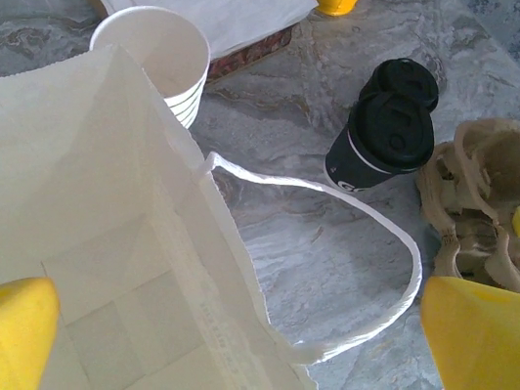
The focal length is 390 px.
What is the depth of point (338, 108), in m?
0.519
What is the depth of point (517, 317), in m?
0.069
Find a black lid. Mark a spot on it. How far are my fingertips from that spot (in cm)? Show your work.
Where the fingertips would meet: at (238, 300), depth ≈ 9.3 cm
Black lid: at (383, 138), depth ≈ 36.1 cm
Forward = object depth - fingertip depth = 36.1 - 9.3 = 26.8 cm
Right of the fingertips ≈ 14.0 cm
Down from the fingertips ≈ -5.2 cm
Total distance = sqrt(forward^2 + right^2 + down^2) = sqrt(26.8^2 + 14.0^2 + (-5.2)^2) = 30.7 cm
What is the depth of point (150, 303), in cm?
37.7
